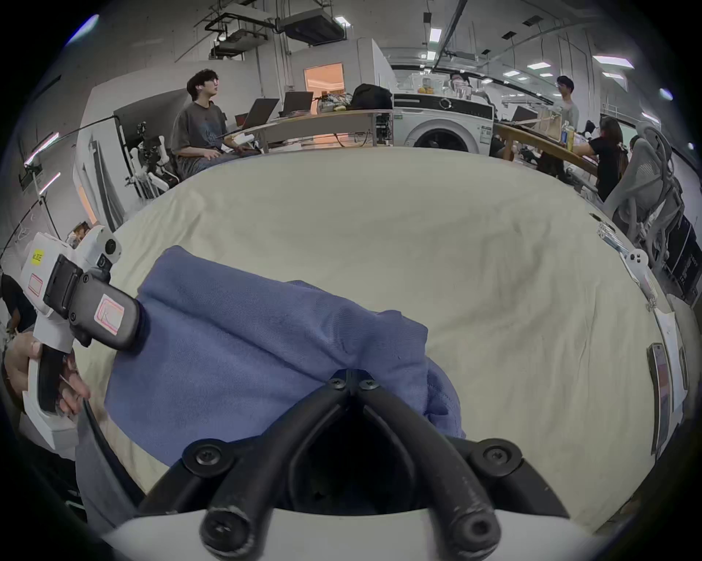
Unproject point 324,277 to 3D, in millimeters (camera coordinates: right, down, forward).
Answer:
(-25, -4, 193)

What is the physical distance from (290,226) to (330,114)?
36.02 inches

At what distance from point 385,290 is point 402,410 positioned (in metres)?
0.116

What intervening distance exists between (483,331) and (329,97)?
1.490 metres

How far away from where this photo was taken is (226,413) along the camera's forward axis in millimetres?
93

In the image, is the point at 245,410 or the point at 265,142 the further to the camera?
the point at 265,142

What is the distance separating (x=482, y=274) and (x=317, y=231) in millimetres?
194

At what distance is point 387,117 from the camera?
0.908m

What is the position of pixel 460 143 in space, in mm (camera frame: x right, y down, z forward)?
(629, -787, 909)

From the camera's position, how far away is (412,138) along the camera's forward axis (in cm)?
97.4

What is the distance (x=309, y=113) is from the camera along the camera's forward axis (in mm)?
1026

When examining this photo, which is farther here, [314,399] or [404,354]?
[404,354]

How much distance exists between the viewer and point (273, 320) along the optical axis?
11.6cm

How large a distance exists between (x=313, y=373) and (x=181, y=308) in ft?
0.370

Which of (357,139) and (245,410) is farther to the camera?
(357,139)

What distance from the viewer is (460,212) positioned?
26.7 cm

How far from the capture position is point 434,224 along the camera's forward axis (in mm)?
246

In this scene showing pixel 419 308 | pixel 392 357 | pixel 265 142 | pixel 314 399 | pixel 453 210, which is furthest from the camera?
pixel 265 142

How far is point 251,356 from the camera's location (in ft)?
0.379

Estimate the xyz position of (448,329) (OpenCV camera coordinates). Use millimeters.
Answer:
(75, 37, 147)

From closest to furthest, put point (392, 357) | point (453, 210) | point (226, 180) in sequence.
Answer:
point (392, 357), point (453, 210), point (226, 180)

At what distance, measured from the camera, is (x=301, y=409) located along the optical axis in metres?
0.072

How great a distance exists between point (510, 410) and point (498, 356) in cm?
4.3
